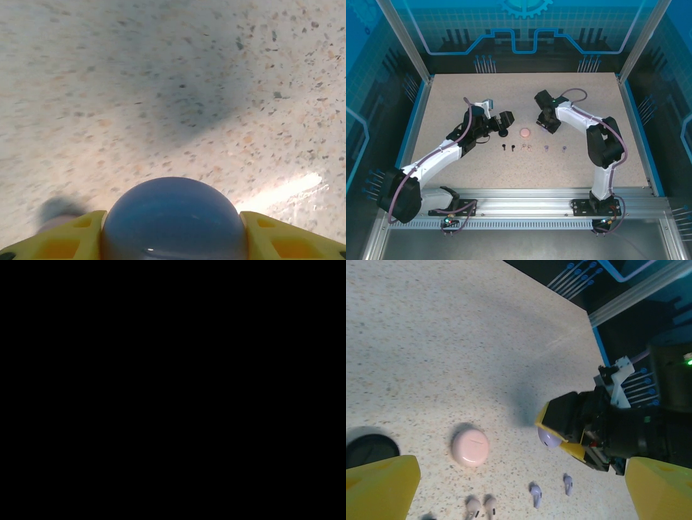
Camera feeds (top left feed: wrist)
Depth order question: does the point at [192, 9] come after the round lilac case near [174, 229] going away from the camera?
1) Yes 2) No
1
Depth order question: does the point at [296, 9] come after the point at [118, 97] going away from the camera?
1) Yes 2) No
2
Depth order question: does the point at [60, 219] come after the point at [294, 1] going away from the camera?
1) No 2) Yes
2
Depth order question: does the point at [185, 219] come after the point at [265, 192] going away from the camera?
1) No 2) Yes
1
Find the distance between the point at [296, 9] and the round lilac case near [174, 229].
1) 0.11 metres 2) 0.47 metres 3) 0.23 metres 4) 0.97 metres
1
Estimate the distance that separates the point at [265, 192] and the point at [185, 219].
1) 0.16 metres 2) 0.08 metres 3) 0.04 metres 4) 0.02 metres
2
